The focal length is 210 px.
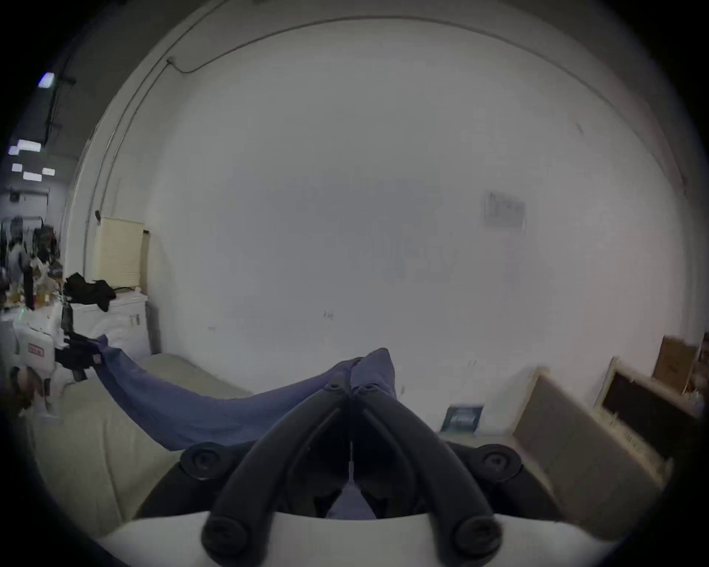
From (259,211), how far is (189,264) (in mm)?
548

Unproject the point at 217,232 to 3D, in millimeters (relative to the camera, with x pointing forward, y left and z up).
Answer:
(894, 691, 256)

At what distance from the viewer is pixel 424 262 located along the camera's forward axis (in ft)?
2.443

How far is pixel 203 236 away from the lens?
0.913 m

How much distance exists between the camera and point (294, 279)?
0.828 meters

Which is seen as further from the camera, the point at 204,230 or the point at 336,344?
the point at 204,230

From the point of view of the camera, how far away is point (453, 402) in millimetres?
741

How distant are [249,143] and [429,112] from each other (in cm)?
89.6

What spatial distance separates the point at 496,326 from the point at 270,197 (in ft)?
3.604

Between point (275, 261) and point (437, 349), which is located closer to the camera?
point (437, 349)

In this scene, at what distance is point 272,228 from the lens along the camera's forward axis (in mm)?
837

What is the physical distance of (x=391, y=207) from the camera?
754 millimetres

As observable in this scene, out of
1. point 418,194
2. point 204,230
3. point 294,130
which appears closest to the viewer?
point 418,194

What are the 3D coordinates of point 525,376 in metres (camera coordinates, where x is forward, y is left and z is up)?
(0.677, -0.768, -0.416)

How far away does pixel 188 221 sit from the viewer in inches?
36.76

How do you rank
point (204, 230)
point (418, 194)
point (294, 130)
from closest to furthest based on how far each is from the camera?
point (418, 194), point (294, 130), point (204, 230)

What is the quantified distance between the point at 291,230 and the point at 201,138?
1061mm

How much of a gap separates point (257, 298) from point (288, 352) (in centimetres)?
27.4

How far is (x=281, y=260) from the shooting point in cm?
83.4

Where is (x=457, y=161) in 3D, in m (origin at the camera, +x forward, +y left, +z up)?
(0.699, -0.420, 0.497)

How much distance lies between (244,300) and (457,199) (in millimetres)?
1001

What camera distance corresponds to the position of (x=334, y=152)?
0.779 metres

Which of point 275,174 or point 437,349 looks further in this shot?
point 275,174
